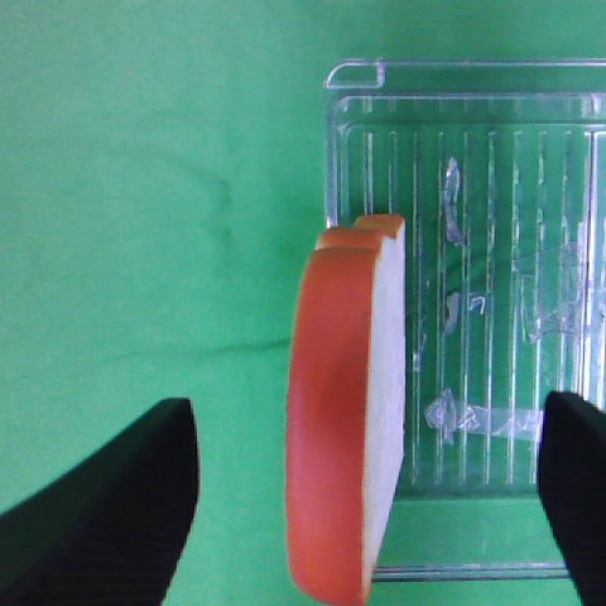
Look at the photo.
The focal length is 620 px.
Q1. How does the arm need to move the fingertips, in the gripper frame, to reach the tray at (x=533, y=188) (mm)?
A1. 77 millimetres to the right, 10 millimetres up and 170 millimetres forward.

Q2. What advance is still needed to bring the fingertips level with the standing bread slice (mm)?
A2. About 22 millimetres along the axis.

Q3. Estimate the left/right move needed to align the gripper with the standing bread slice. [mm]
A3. About 8 millimetres to the left, I think.

